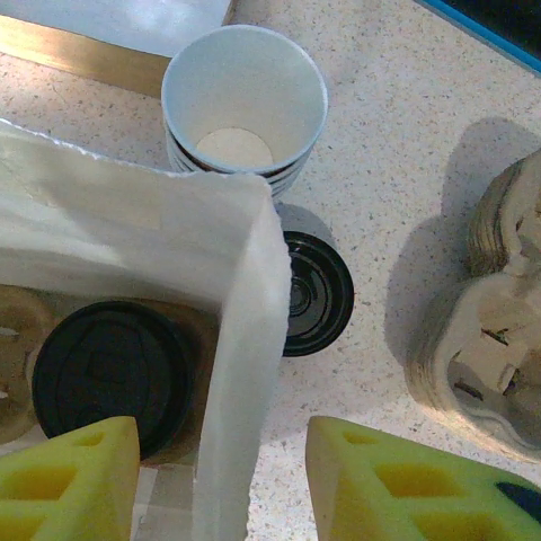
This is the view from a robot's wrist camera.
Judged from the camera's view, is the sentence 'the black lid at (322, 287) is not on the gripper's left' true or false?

true

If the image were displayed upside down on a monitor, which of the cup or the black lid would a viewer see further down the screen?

the cup

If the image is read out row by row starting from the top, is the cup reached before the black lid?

yes

